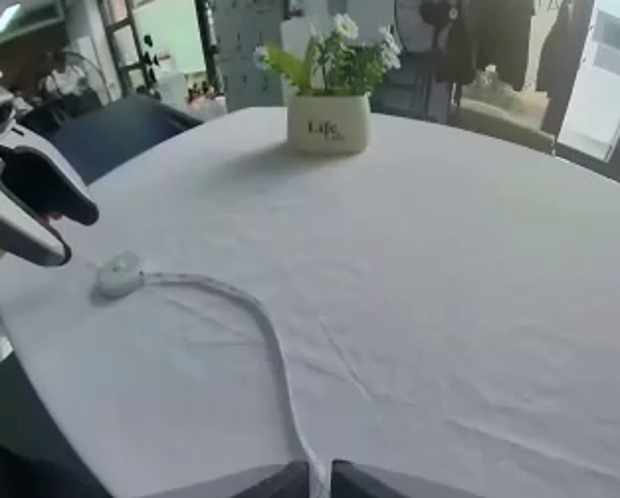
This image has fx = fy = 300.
> What is the distance between the camera and the spot at <173, 122>?
Its depth is about 696 mm.
> What is the distance between the camera and the thin white tape located at <268, 322>?
Its depth is about 222 mm.
> What is the distance between the camera and the spot at <460, 358>?
Its depth is about 189 mm.
> What is the distance between the camera and the spot at <280, 177>?
Its depth is about 404 mm.
> What is the distance between the camera and the case located at <115, 274>?
Its depth is about 264 mm.
> What is the distance between the camera and the spot at <379, 431>?
Its depth is about 154 mm.
> The spot at <310, 96> and the spot at <197, 52>: which is further from the camera?
The spot at <197, 52> is further away.
> dist the spot at <173, 122> to the thin white tape located at <268, 322>?
Roughly 674 mm.
